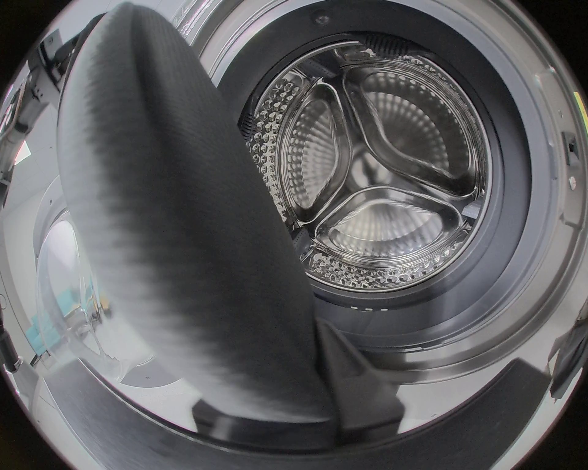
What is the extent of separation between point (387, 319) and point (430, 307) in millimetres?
49

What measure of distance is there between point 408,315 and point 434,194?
0.284 metres

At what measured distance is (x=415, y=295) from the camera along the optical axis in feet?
0.498

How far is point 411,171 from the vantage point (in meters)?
0.276

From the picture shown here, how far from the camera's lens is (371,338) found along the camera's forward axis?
0.457 feet

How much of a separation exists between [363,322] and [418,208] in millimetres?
303

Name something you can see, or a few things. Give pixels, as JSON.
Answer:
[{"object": "drum", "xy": [380, 183]}]

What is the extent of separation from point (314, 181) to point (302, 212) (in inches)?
4.32

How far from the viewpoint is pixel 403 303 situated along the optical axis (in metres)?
0.158

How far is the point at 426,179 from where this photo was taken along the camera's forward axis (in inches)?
10.48

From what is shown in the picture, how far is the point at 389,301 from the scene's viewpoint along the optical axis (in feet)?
0.573

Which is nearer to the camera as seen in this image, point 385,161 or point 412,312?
point 412,312

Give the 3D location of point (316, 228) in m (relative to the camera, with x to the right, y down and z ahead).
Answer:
(0.068, -0.020, 0.487)

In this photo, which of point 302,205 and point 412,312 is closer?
point 412,312

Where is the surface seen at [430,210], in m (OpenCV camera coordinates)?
(0.316, -0.055, 0.297)

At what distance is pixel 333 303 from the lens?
220 millimetres

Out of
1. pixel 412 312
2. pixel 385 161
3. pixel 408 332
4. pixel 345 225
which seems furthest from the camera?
pixel 345 225

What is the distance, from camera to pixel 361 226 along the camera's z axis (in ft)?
1.355
